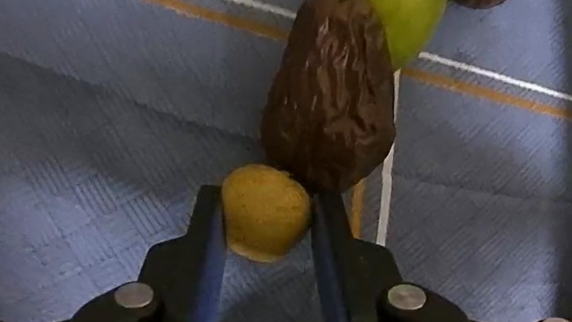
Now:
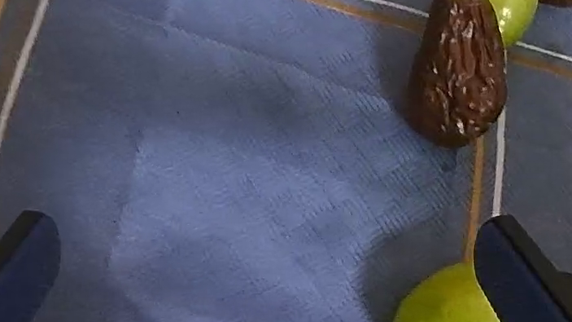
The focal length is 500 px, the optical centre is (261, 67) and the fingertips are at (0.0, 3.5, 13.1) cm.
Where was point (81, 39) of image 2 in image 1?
out of view
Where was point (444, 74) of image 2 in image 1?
[307, 113]
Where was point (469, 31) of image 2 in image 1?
[342, 57]
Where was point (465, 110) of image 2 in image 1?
[332, 157]
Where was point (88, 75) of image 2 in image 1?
out of view
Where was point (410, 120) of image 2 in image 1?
[265, 157]
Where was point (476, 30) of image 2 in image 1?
[353, 55]
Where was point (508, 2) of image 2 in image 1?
[404, 8]
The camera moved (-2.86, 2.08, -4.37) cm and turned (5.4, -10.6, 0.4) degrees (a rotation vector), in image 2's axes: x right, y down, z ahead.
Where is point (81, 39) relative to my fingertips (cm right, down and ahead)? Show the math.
Match in image 1: out of view, so can't triangulate
Estimated depth ≈ 19.6 cm
Right of the camera ≈ -7.4 cm
Down from the camera ≈ -1.2 cm
From the fingertips = (right, down, depth) - fingertips = (-7.4, -1.2, 19.6) - (0.0, 3.5, 13.1) = (-7.4, -4.7, 6.5) cm
If I closed now, would that point be between the fingertips? no
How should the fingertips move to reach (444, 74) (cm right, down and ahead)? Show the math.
Match in image 1: (307, 113)
Lens distortion: small
Without the rotation = (307, 113) rotated by (-5.4, 10.6, -0.4) degrees = (405, 163)
Parallax in y = 163 - 74 = 89 px
Pixels from centre = 163 - 67 = 96 px
Depth = (focal length · move down - pixels from centre · move ahead) / parallax = (500 · 2.08 - 96 · (-4.37)) / 89 = (1040 - (-419.52)) / 89 = 1459.52 / 89 = 16.4 cm
Right of the camera ≈ 6.3 cm
Down from the camera ≈ 0.2 cm
From the fingertips = (right, down, depth) - fingertips = (6.3, 0.2, 16.4) - (0.0, 3.5, 13.1) = (6.3, -3.3, 3.3) cm
If I closed now, would that point be between the fingertips? no
